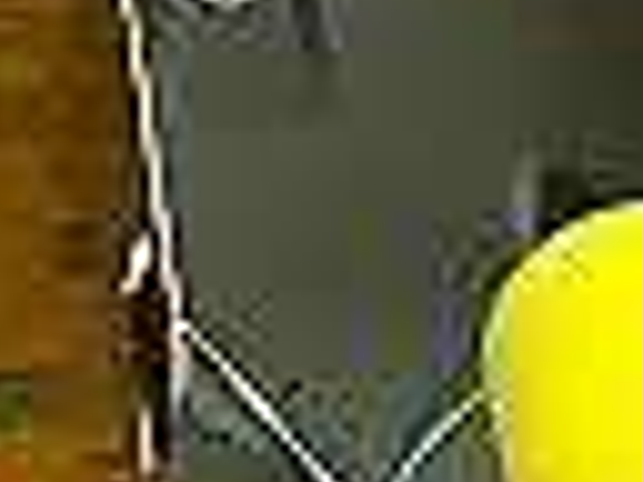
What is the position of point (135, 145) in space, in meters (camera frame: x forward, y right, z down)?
(0.461, -0.092, -0.048)

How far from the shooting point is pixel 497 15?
1.720ft

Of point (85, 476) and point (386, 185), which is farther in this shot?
point (85, 476)

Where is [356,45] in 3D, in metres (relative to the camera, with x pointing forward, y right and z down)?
(0.497, 0.020, -0.108)

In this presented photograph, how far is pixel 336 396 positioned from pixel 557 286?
27.2cm

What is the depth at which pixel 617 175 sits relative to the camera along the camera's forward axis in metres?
0.521

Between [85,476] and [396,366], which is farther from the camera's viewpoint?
[85,476]

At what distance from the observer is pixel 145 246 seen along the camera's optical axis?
0.449 meters

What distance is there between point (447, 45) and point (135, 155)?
18.4 centimetres

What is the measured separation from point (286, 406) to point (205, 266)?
0.076 metres

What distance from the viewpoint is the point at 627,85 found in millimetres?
542

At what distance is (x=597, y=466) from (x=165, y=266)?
327mm

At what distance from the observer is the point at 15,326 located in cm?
69.8

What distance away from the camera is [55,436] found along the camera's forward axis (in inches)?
27.25

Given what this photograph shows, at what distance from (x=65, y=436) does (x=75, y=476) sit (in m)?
0.030

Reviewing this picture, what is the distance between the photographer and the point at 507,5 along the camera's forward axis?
0.529 metres

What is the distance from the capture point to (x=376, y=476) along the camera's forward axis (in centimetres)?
40.6

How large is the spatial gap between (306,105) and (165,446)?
0.186 m

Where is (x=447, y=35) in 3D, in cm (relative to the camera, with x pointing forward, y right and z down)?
(51.1, 7.2, -11.8)

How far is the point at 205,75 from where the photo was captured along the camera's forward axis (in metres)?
0.476
